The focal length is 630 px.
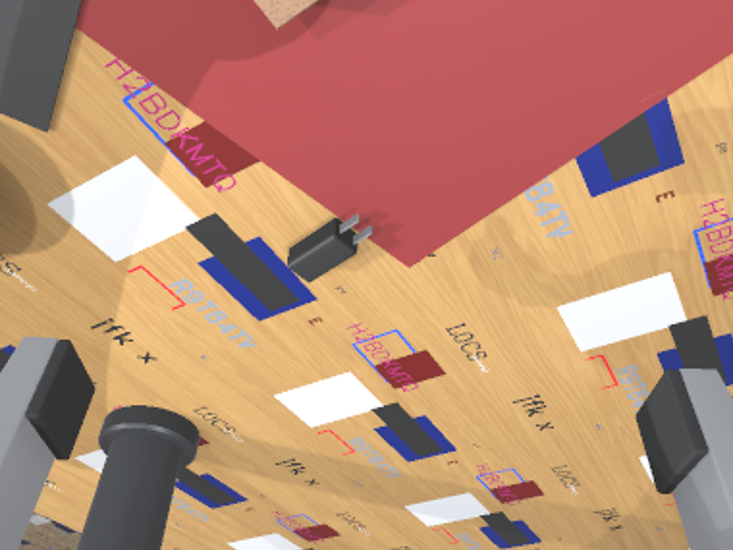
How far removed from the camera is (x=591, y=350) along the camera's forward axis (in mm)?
495

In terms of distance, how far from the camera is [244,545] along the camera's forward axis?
0.799 metres

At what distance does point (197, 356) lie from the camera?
0.508 m

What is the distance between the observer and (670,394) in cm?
10.0

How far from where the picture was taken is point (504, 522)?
28.75 inches

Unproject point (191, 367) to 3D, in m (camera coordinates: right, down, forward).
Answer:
(-0.145, 0.076, 0.520)

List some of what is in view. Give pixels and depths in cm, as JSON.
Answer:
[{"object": "plug", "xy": [325, 247], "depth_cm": 38.9}]

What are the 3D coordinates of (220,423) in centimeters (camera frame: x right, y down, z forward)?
(-13.6, 13.7, 58.5)

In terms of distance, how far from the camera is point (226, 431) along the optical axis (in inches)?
23.41

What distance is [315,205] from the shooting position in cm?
39.0

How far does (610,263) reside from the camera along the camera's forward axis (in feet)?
1.394
